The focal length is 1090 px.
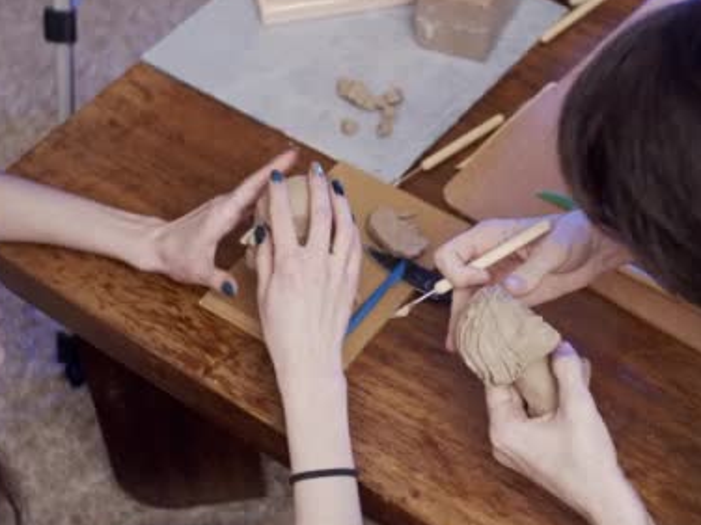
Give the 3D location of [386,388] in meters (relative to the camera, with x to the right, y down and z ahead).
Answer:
(0.03, 0.11, 0.96)

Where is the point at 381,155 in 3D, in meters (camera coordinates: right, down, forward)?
(0.03, -0.11, 1.12)

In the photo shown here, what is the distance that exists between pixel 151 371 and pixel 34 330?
82 centimetres

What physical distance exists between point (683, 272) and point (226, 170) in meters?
0.53

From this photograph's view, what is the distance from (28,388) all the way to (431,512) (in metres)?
0.99

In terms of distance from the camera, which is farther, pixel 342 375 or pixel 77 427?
pixel 77 427

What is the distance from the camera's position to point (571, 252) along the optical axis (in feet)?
3.27

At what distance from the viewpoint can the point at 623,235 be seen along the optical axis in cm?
74

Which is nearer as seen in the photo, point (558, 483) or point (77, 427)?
point (558, 483)

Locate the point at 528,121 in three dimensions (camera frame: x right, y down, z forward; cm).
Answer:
(18, -15, 112)

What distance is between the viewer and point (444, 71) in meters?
1.20

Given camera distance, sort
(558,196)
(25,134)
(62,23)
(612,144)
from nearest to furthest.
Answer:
(612,144)
(558,196)
(62,23)
(25,134)

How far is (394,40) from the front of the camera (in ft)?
4.03

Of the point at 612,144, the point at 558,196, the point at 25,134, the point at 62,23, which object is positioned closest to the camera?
the point at 612,144

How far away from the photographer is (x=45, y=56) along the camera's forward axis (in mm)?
2094

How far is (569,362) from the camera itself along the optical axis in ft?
2.89

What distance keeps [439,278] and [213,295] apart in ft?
0.68

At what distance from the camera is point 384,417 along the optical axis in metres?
0.95

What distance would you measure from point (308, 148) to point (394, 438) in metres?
0.34

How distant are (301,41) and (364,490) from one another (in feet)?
1.78

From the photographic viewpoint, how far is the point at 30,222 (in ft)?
3.41

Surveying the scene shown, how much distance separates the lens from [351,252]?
97 centimetres

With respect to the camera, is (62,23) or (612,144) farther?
(62,23)
